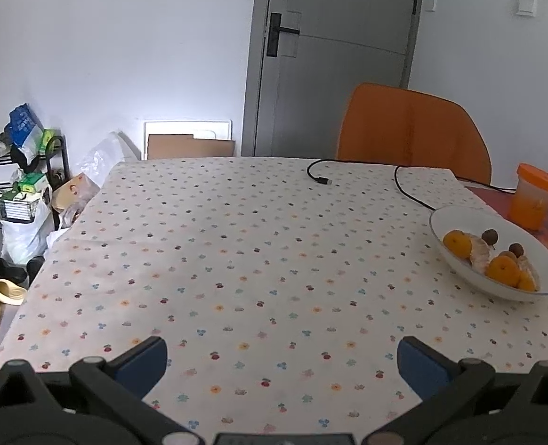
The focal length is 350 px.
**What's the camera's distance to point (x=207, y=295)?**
approx. 0.320 m

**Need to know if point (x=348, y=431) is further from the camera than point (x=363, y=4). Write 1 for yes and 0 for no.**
0

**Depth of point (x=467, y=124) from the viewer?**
approx. 0.875 m

